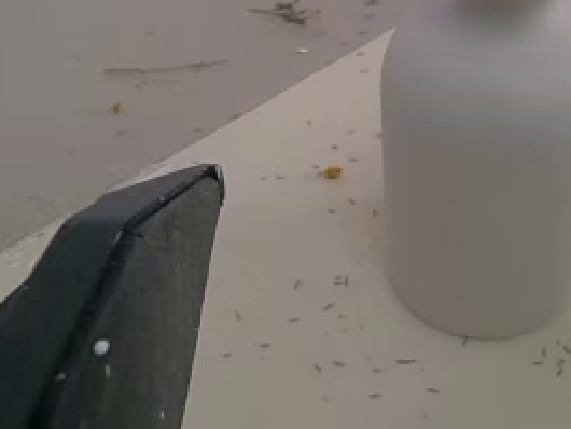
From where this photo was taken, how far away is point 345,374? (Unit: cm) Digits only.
29.6

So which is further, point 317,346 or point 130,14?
point 130,14

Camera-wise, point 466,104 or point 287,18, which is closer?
point 466,104

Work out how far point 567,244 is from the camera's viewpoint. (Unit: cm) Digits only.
27.5

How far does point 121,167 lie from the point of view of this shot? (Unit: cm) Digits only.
38.1

